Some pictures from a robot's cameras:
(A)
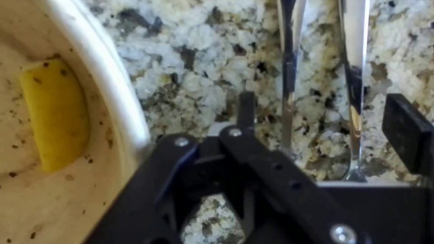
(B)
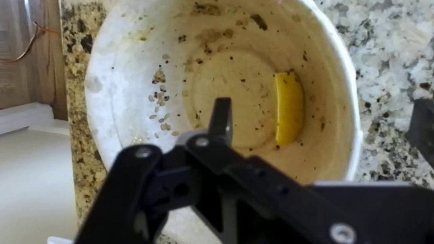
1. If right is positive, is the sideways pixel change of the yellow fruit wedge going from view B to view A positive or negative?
negative
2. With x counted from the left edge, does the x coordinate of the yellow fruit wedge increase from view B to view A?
no
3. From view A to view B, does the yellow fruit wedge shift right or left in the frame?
right
